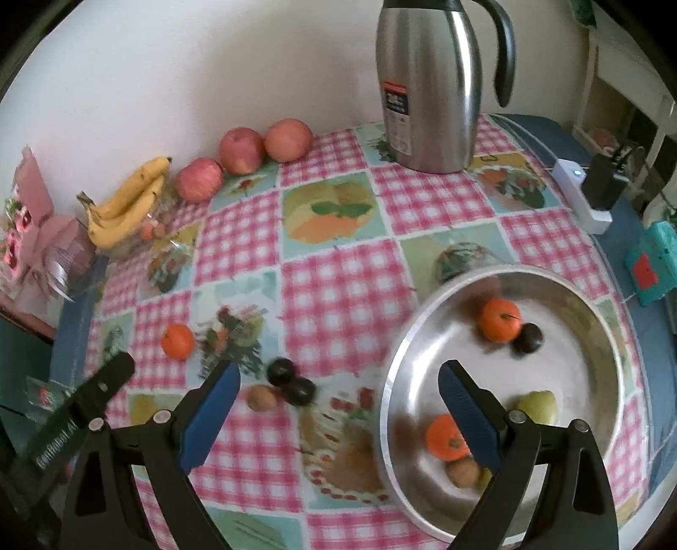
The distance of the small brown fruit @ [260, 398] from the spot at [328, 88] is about 41.9 cm.
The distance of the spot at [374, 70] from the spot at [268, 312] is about 38.3 cm.
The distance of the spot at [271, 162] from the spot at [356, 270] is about 25.5 cm.
